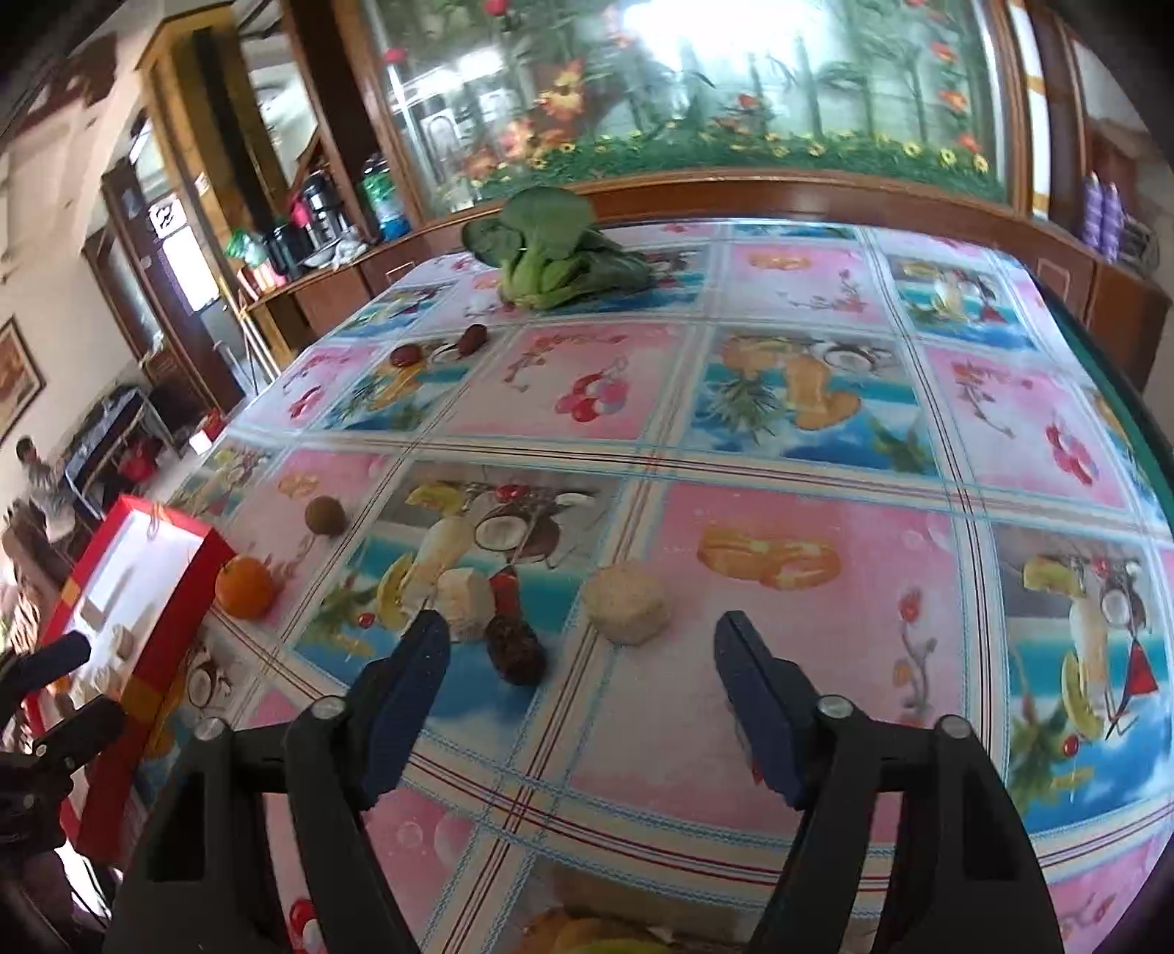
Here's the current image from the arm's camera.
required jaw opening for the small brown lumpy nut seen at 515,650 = 0.016 m
